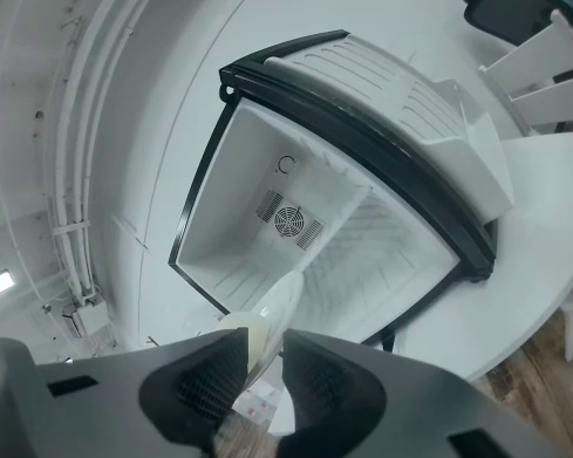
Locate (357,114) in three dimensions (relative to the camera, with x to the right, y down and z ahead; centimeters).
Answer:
(8.0, -12.6, 17.2)

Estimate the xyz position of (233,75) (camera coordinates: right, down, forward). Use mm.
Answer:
(-65, -209, 192)

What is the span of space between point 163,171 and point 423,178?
144.0cm

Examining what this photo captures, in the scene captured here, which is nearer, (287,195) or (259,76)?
(259,76)

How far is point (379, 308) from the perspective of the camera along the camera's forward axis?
30.4 cm

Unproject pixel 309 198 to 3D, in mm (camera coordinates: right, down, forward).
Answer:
(61, -79, 458)

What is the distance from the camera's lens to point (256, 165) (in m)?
0.400

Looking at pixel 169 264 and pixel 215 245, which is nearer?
pixel 169 264

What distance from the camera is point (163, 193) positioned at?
114.1 cm

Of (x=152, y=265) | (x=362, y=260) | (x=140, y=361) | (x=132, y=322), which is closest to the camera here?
(x=140, y=361)

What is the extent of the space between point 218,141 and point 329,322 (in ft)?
1.569

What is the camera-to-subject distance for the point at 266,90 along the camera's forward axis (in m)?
0.194

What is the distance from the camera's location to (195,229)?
0.347 m

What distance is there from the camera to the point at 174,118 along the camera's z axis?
0.966 metres

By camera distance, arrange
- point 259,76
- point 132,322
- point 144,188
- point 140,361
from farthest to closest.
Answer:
point 132,322 → point 144,188 → point 259,76 → point 140,361

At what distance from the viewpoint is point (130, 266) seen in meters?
1.525

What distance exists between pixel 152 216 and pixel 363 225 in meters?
1.521

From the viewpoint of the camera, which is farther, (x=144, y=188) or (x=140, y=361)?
(x=144, y=188)

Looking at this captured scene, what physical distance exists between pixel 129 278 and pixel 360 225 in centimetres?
244.2

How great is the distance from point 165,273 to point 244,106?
5.363ft

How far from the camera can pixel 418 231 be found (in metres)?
0.244

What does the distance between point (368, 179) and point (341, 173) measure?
5.66 inches

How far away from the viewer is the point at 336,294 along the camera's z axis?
0.494 m
